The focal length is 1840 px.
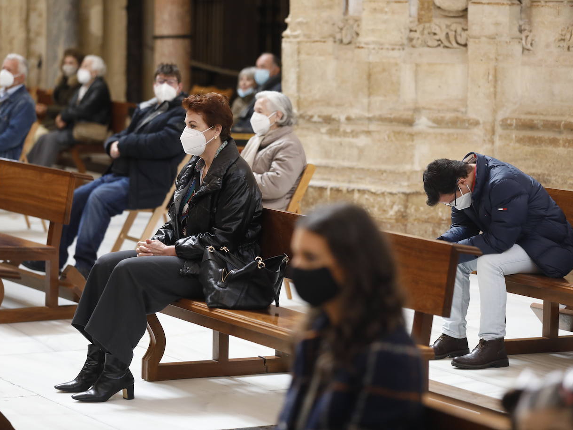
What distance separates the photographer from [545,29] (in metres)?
14.6

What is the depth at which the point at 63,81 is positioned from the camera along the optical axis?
898 inches

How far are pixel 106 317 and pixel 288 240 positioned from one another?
1142 mm

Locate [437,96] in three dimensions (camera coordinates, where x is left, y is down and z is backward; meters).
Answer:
(-1.27, -1.00, -15.50)

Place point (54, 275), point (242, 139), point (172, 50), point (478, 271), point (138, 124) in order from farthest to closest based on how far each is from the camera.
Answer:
point (172, 50)
point (242, 139)
point (138, 124)
point (54, 275)
point (478, 271)

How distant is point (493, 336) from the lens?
926 cm

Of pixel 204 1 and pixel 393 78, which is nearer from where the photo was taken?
pixel 393 78

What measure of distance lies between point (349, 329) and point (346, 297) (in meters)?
0.07

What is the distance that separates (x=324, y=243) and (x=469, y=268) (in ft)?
19.1

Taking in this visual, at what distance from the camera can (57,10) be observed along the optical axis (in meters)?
26.2

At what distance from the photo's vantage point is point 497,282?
9206mm

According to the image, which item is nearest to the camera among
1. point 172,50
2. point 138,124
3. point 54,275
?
point 54,275

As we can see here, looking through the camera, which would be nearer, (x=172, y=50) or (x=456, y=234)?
(x=456, y=234)

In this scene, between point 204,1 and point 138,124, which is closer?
point 138,124

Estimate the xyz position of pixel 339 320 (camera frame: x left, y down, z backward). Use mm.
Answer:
(-110, 219, -3828)

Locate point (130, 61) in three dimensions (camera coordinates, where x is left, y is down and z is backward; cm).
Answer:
(256, -252, -3024)

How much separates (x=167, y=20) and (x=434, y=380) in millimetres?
16949

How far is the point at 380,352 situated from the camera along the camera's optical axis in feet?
12.1

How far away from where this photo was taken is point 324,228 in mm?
3801

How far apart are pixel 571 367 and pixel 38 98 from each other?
15248 millimetres

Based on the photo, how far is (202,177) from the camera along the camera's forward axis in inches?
347

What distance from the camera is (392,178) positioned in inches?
620

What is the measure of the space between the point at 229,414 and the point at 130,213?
6.39 metres
